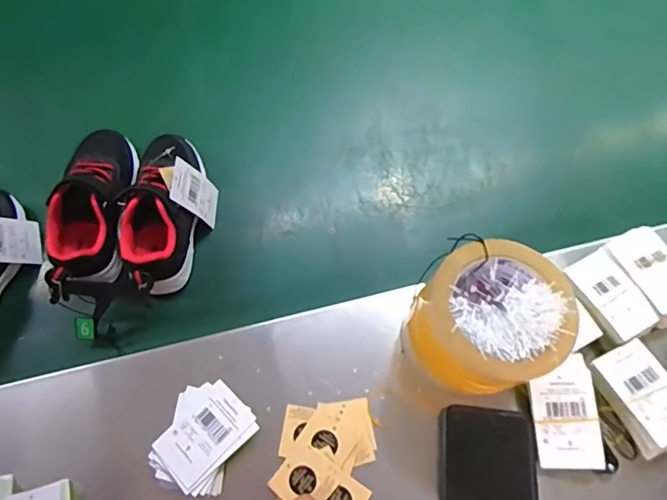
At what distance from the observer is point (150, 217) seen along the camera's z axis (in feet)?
1.589

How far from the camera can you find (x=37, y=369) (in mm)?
461

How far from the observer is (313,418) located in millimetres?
436

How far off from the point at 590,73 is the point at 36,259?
724mm

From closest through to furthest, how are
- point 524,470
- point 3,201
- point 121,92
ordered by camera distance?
point 524,470, point 3,201, point 121,92

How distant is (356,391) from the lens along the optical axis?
0.452m

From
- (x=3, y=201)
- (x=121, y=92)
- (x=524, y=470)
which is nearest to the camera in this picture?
(x=524, y=470)

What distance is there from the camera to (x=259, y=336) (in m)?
0.471

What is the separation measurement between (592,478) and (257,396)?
0.961 feet

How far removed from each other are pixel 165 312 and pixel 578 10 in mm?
647

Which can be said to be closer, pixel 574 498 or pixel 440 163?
pixel 574 498

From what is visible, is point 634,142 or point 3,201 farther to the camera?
point 634,142

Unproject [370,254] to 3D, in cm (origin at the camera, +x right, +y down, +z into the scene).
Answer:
(4.0, 0.5, 54.7)

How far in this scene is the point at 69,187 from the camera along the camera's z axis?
0.463 m

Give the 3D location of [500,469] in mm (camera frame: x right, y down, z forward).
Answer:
(140, 185, 425)

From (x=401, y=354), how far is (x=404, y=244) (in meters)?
0.130

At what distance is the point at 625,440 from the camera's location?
44.8cm

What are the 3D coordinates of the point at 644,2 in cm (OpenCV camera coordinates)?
(39.9, -32.0, 66.7)

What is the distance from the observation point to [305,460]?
16.54 inches

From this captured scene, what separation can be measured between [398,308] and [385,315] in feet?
0.049

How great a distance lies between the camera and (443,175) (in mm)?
572

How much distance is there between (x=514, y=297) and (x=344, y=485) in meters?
0.210
